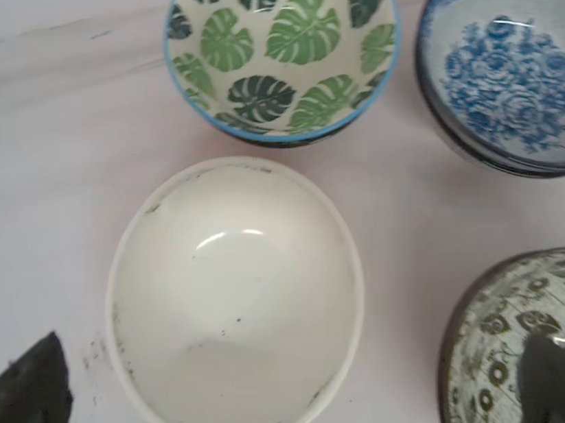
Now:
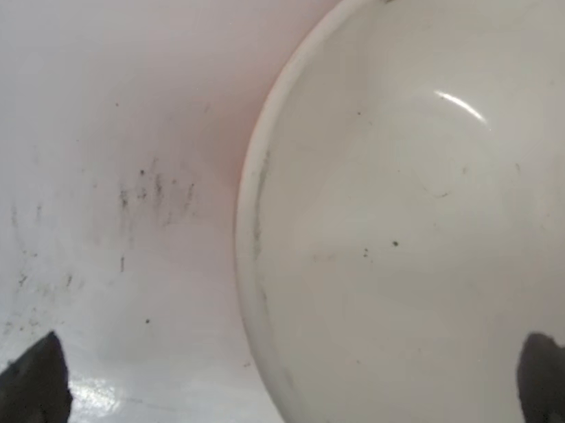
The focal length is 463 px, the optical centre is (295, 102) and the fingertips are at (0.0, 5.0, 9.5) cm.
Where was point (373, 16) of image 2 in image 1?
[149, 219]
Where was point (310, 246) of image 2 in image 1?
[185, 342]
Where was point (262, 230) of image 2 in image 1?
[126, 346]
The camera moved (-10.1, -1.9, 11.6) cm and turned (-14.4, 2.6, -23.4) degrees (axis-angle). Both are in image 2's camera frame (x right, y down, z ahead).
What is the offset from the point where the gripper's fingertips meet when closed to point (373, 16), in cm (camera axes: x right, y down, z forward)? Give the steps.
Match in image 1: (149, 219)
Lens distortion: small
Without the rotation = (149, 219) rotated by (14.4, -2.6, 23.4) degrees = (117, 33)
Shift in x = 117 - 373 = -256 px
Pixels from centre = 117 - 295 = -178 px
Depth = (focal length · move right - pixels from centre · move ahead) / shift = (463 · (-10.1) - (-178) · 11.6) / (-256) = (-4676.3 - (-2064.8)) / (-256) = -2611.5 / (-256) = 10.2 cm
Right of the camera = (x - centre x) · depth / focal length = (373 - 295) · 10.2 / 463 = 1.7 cm
Down from the camera = (y - centre y) · depth / focal length = (16 - 102) · 10.2 / 463 = -1.9 cm
From the fingertips = (right, down, depth) - fingertips = (1.7, -1.9, 10.2) - (0.0, 5.0, 9.5) = (1.7, -6.9, 0.7) cm
Between the fingers? no
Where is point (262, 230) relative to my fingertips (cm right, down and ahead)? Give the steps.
Match in image 1: (126, 346)
Lens distortion: small
Without the rotation = (126, 346) rotated by (14.4, -2.6, 23.4) degrees = (59, 135)
Shift in x = 59 - 262 = -203 px
Pixels from centre = 59 - 295 = -236 px
Depth = (focal length · move right - pixels from centre · move ahead) / shift = (463 · (-10.1) - (-236) · 11.6) / (-203) = (-4676.3 - (-2737.6)) / (-203) = -1938.7 / (-203) = 9.6 cm
Right of the camera = (x - centre x) · depth / focal length = (262 - 295) · 9.6 / 463 = -0.7 cm
Down from the camera = (y - centre y) · depth / focal length = (230 - 102) · 9.6 / 463 = 2.7 cm
From the fingertips = (right, down, depth) - fingertips = (-0.7, 2.7, 9.6) - (0.0, 5.0, 9.5) = (-0.7, -2.3, 0.1) cm
Between the fingers? no
